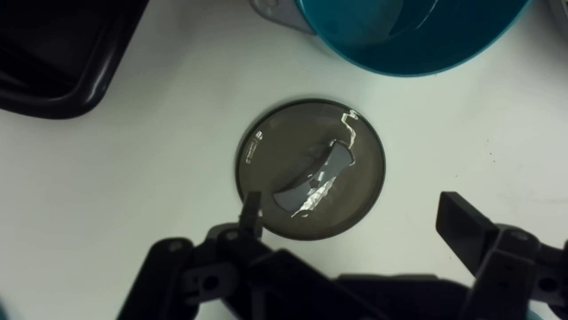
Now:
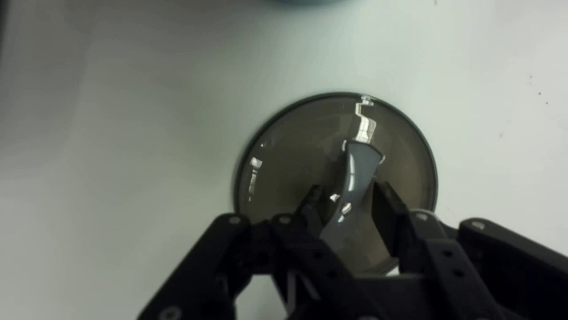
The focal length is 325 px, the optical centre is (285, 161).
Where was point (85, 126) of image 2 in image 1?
[168, 103]
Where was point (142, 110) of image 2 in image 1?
[211, 100]
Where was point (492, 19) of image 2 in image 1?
[468, 94]
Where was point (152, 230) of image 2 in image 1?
[195, 183]
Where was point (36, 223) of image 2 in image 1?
[116, 161]
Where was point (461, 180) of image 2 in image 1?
[418, 199]
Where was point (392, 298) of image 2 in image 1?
on the gripper
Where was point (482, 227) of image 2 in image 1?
on the gripper
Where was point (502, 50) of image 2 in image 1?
[470, 117]
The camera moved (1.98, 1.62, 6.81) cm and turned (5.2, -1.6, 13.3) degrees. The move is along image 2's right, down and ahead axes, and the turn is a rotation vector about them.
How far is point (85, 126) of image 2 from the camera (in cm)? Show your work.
Same point in image 1: (168, 103)
Lens distortion: small
Without the rotation = (168, 103) rotated by (-5.2, 1.6, -13.3) degrees = (172, 160)
Shift in x = 172 − 85 = 87 px
Pixels from centre = 172 − 285 = -113 px
Depth = (focal length × move right − pixels from centre × move ahead) ÷ shift = (325 × 1.98 − (-113) × 6.81) ÷ 87 = (643.5 − (-769.53)) ÷ 87 = 1413.03 ÷ 87 = 16.2 cm
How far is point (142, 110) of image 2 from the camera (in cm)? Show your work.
Same point in image 1: (211, 100)
Lens distortion: small
Without the rotation = (211, 100) rotated by (-5.2, 1.6, -13.3) degrees = (213, 147)
Shift in x = 213 − 142 = 71 px
Pixels from centre = 213 − 285 = -72 px
Depth = (focal length × move right − pixels from centre × move ahead) ÷ shift = (325 × 1.98 − (-72) × 6.81) ÷ 71 = (643.5 − (-490.32)) ÷ 71 = 1133.82 ÷ 71 = 16.0 cm
